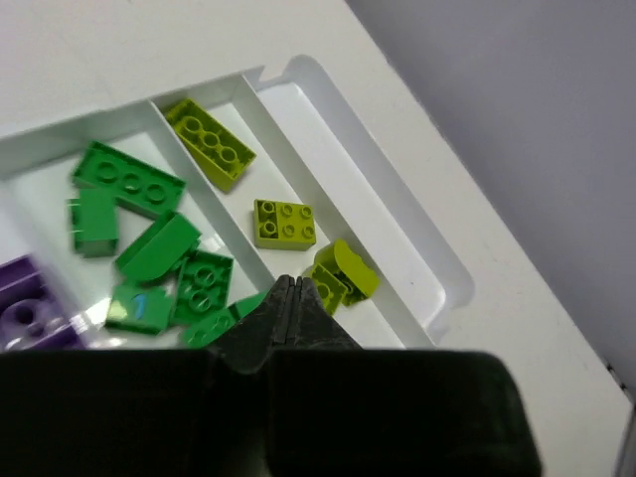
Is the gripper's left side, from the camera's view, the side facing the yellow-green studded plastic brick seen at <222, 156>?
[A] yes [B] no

[A] yes

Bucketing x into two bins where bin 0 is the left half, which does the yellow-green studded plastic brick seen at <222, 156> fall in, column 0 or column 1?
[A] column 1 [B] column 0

[B] column 0

